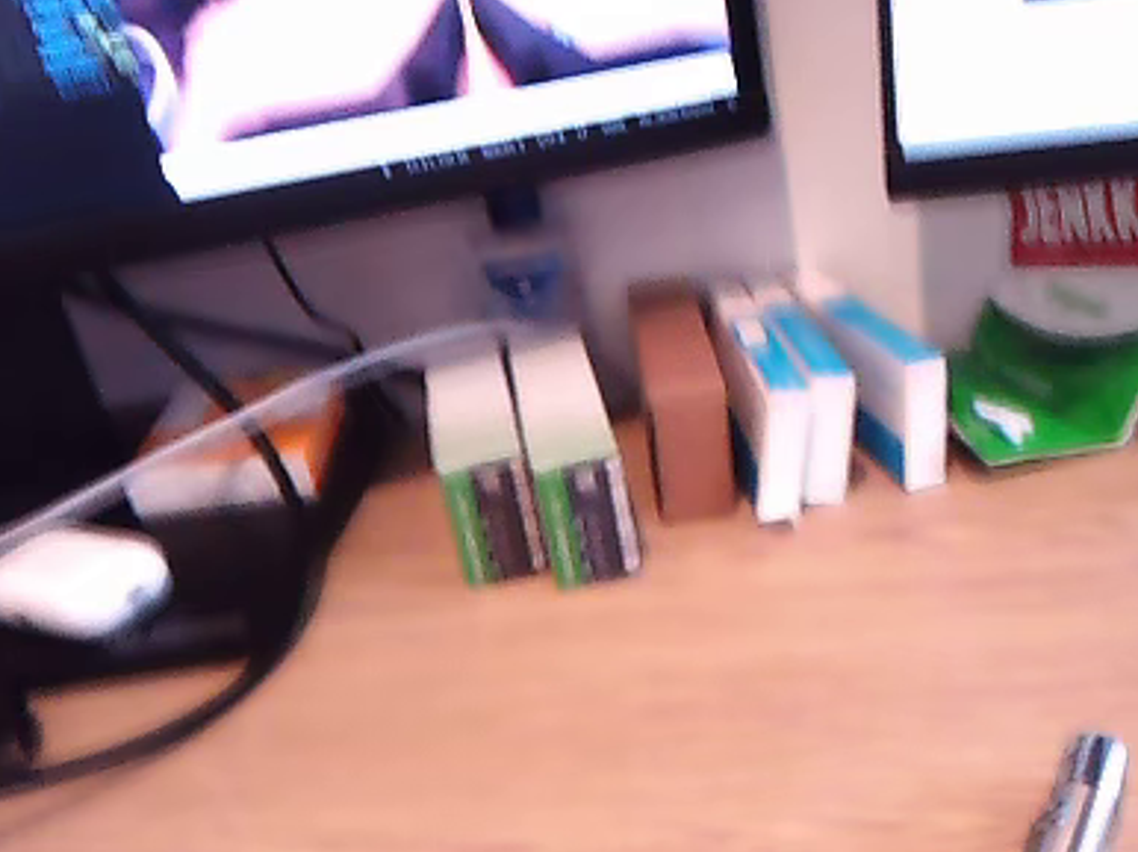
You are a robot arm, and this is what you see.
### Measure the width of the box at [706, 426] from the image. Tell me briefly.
roughly 3.1 centimetres

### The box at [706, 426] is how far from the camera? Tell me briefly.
Roughly 49.4 centimetres.

